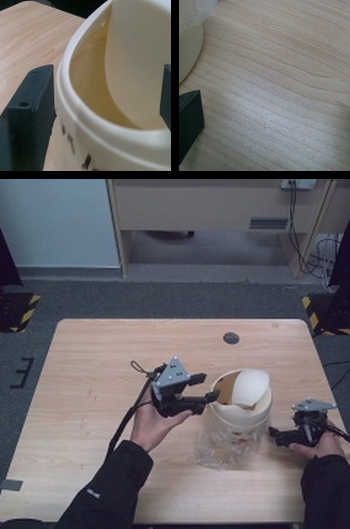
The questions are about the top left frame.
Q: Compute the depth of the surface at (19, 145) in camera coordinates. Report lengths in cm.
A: about 7.5 cm
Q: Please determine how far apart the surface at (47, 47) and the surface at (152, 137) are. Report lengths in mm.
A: about 340 mm
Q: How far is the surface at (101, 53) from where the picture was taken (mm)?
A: about 194 mm
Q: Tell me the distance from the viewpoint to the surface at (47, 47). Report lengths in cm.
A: about 42.7 cm
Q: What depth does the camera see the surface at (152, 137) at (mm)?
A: about 115 mm
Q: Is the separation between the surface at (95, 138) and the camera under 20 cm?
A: yes
